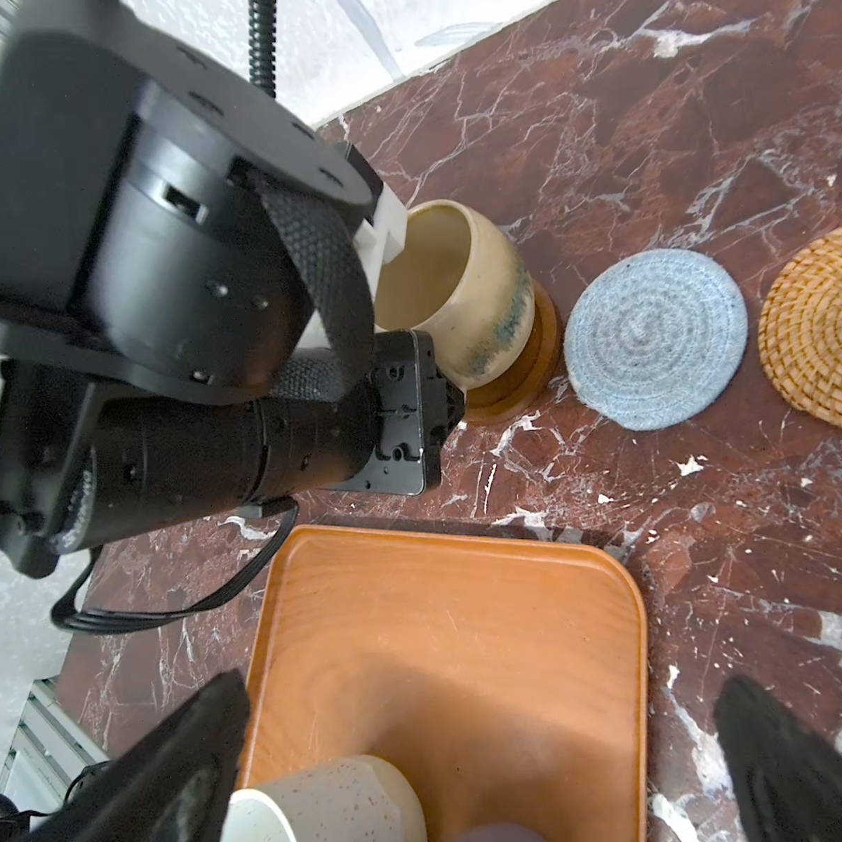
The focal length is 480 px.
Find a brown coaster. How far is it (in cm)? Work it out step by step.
Location: (529, 372)
Edge pixels: (486, 425), (556, 307)
Apparent size = √((556 − 486)² + (425 − 307)²) = 137 px
Real size ≈ 8.9 cm
Depth = focal length × real size ÷ apparent size = 480 × 8.9 ÷ 137 = 31.2 cm
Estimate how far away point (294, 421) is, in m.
0.167
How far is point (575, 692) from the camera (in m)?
0.253
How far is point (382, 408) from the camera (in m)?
0.206
